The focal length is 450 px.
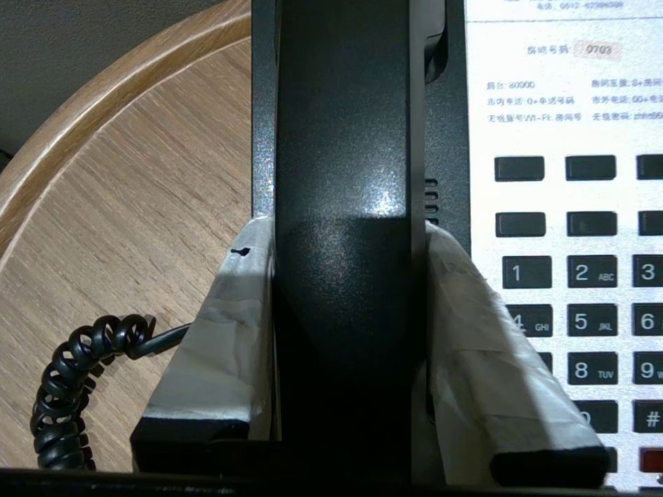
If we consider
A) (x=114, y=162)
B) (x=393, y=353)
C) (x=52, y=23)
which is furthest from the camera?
(x=52, y=23)

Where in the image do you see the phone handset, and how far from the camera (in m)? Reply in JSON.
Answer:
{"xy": [344, 172], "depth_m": 0.097}

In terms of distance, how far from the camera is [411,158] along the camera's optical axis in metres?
0.10

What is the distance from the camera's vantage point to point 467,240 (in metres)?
0.14

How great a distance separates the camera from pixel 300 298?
94 millimetres

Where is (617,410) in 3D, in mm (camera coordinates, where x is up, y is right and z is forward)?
(-50, 87, 141)

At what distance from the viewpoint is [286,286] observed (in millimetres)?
95

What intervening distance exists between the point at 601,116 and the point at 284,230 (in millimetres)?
109

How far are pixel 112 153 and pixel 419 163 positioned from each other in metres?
0.15

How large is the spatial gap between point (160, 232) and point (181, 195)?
0.02m

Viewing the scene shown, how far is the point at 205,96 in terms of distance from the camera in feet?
0.65

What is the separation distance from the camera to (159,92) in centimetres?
19.8

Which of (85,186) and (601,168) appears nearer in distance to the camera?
(601,168)

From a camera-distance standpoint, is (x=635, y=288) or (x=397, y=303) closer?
(x=397, y=303)

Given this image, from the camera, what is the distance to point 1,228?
0.18 meters

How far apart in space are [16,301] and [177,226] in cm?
7.4

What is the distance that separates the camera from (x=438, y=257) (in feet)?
0.31

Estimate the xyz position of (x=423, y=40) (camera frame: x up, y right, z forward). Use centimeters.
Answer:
(4.6, 2.0, 10.2)
